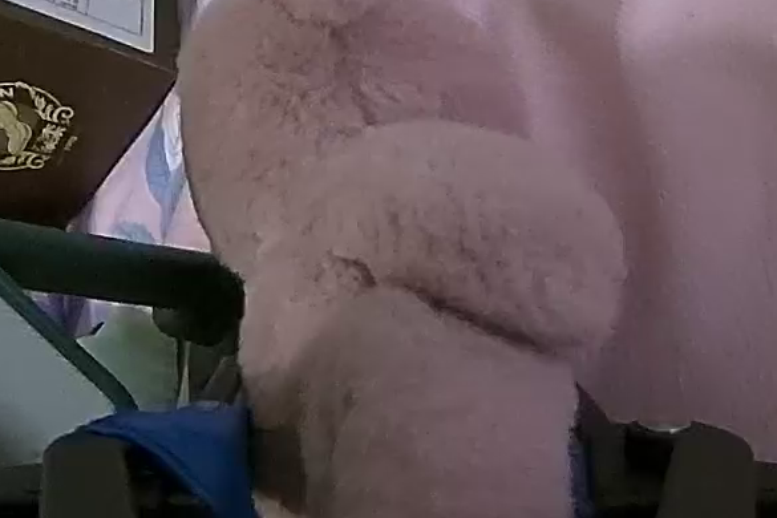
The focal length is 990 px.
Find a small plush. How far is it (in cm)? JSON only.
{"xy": [429, 274], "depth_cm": 11.1}
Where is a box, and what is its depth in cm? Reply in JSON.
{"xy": [1, 40], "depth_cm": 29.7}
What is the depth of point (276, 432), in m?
0.111
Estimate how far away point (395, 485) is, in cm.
9.6
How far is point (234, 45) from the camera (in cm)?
13.9
